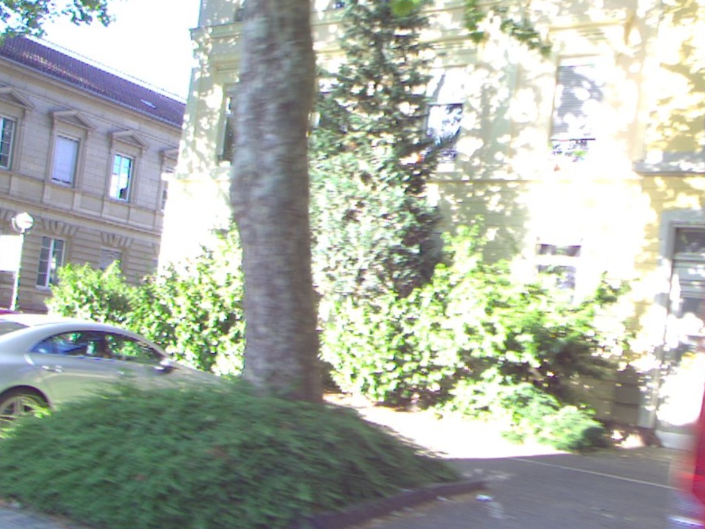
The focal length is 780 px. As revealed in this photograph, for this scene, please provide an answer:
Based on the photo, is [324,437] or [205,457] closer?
[205,457]

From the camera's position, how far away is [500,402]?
45.9 ft

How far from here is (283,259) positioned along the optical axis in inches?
296

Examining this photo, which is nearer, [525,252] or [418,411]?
[418,411]

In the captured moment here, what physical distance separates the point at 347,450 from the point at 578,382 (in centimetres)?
1034

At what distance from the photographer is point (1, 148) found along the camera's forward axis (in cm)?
4091

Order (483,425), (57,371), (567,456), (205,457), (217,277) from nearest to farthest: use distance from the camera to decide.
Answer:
(205,457), (57,371), (567,456), (483,425), (217,277)

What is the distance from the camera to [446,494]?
25.7 feet

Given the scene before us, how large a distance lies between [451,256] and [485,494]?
27.1 ft

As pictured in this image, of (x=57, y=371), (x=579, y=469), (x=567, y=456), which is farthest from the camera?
(x=567, y=456)

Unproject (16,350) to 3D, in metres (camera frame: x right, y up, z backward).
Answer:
(-3.60, -0.91, -8.77)

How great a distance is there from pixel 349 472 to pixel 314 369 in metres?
1.18

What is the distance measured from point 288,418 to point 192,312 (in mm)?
10586

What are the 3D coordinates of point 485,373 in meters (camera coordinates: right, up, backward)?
(2.57, -2.01, -14.82)

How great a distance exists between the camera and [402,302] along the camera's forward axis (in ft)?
50.8

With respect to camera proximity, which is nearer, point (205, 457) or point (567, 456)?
point (205, 457)

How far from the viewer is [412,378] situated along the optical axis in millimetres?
15209

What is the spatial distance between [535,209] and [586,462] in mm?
7067

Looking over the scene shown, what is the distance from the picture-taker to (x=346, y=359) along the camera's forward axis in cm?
1536

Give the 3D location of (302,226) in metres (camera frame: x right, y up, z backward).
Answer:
(-0.47, 0.34, -7.68)

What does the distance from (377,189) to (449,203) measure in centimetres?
385

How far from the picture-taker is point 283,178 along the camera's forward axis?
7534mm

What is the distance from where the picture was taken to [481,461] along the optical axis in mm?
10854
